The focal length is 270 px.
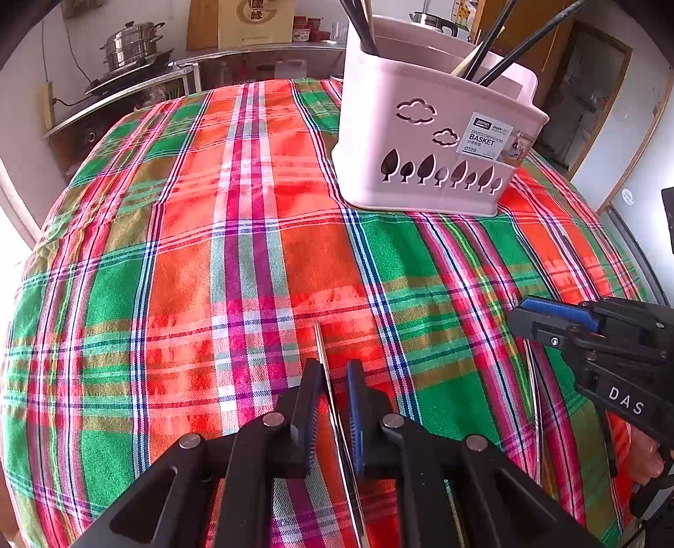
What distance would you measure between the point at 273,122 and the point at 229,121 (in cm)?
5.6

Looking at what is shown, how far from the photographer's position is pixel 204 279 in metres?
0.142

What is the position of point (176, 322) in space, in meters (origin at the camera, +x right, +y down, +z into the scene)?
(-0.086, 0.024, 0.126)

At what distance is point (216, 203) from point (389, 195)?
126 mm

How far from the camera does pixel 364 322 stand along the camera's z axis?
13.9 cm

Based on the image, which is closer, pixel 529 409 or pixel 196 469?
pixel 196 469

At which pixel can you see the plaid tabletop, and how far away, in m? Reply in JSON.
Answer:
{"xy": [251, 236], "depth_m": 0.163}

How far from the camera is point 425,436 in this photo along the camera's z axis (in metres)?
0.066

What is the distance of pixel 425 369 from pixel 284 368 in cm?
7.1

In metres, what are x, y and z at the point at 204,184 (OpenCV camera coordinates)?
(-0.105, -0.074, 0.191)

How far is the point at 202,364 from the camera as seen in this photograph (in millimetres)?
115

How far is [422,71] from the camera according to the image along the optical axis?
11.5 centimetres

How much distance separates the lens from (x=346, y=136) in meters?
0.193

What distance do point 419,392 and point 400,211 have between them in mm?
133

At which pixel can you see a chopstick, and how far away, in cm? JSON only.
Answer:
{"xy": [321, 342], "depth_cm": 13.0}

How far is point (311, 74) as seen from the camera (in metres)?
1.141

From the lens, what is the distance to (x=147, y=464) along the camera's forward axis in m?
0.080

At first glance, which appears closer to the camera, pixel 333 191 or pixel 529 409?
pixel 529 409

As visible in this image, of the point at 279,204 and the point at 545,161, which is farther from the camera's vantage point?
the point at 545,161
